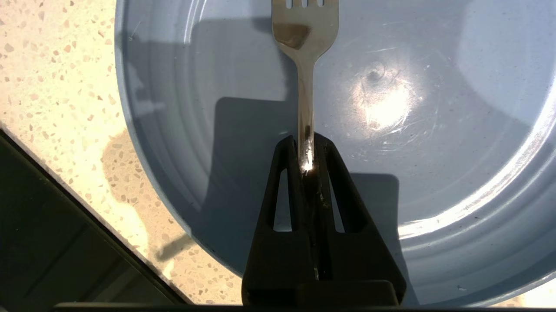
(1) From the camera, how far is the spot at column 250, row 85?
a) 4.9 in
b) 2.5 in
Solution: a) 4.9 in
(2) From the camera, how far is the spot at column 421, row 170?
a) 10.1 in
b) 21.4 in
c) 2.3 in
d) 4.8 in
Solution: d) 4.8 in
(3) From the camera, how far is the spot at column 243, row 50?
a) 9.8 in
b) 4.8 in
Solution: b) 4.8 in
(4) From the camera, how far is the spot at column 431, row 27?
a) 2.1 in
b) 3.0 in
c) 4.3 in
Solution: c) 4.3 in
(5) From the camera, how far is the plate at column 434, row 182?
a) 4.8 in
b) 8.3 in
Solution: a) 4.8 in
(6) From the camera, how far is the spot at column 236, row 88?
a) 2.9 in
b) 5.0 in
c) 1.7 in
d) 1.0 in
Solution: b) 5.0 in
